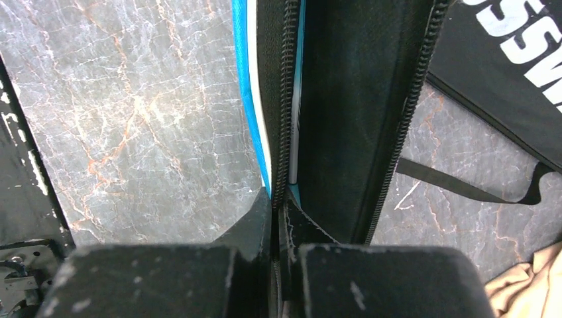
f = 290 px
Suppose a robot must pull the black webbing strap at (408, 168), not push it, so it lines up with the image centre. Which side of the black webbing strap at (408, 168) should the gripper hold, left or right? left
Pulling the black webbing strap at (408, 168) toward the side edge of the photo it's closest to: right or left? right
